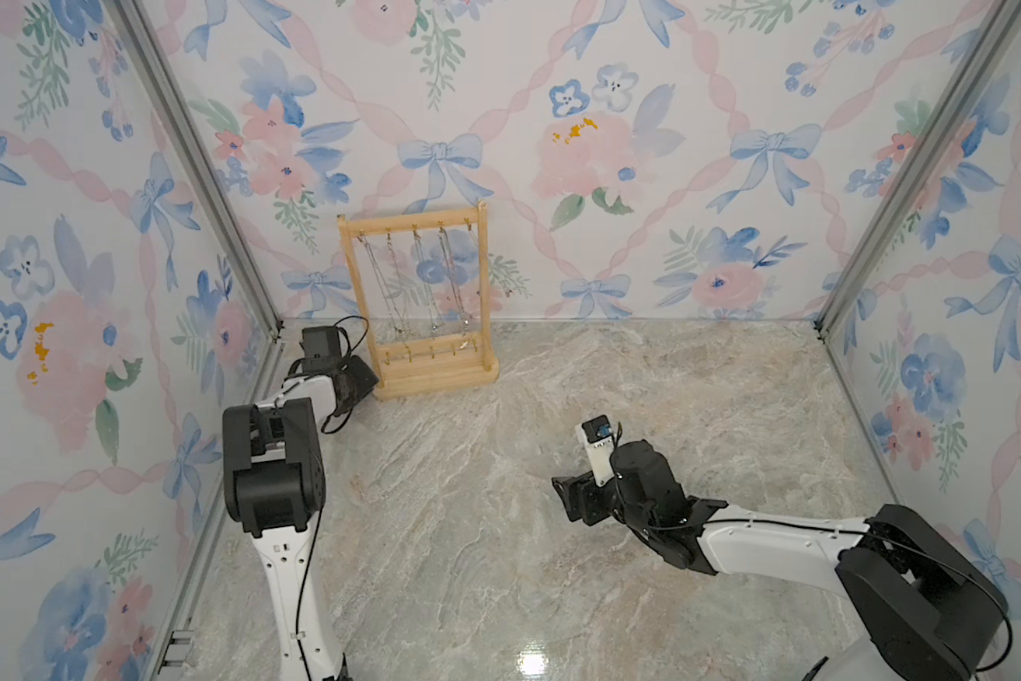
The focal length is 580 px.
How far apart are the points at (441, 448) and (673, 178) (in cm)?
62.7
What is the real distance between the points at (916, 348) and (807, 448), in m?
0.25
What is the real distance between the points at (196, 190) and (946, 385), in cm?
127.7
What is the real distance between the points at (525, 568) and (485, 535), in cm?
8.5
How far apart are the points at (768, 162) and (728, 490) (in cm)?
56.6
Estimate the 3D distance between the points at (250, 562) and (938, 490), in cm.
110.6
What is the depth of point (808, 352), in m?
1.19
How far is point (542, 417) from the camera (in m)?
1.09
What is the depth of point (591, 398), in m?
1.13
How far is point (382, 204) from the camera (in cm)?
105.0
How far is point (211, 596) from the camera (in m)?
0.87
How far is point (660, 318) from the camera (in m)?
1.26
